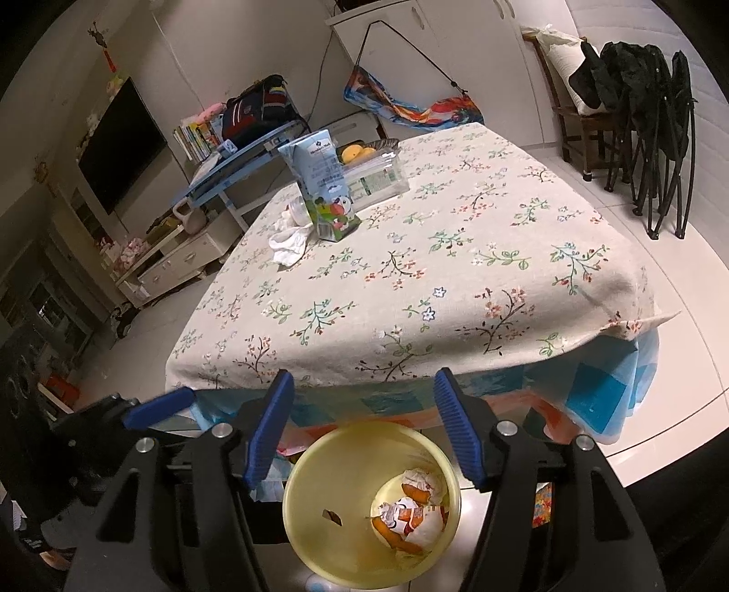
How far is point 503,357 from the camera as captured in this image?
0.596 ft

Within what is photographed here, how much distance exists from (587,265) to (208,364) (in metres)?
0.345

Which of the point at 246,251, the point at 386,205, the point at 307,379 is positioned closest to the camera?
the point at 307,379

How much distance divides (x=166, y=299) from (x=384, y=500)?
2301 millimetres

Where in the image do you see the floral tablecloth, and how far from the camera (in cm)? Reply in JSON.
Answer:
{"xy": [433, 273], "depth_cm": 20.4}

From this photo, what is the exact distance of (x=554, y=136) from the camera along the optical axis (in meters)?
0.999

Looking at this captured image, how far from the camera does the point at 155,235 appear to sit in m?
1.698

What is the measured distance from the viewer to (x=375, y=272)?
239 mm

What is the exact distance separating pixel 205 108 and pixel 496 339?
1977 mm

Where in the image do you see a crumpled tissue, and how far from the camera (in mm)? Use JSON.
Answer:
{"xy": [289, 241], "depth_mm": 322}

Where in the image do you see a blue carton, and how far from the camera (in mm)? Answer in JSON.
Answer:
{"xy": [321, 181], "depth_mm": 274}

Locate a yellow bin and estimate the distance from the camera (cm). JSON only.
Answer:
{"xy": [296, 491], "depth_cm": 30.1}

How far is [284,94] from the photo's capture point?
97.3 centimetres

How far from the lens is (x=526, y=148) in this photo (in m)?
1.093

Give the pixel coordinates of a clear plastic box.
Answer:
[377,178]

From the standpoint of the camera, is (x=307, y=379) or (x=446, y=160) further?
(x=446, y=160)

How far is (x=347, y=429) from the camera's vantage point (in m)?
0.327

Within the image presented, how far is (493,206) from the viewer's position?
23.6 centimetres

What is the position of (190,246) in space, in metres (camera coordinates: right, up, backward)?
(-1.145, 0.385, -1.565)

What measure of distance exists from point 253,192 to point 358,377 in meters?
1.745

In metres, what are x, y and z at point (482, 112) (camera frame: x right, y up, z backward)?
(0.556, 0.909, -1.008)

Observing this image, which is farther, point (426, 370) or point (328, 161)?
point (328, 161)
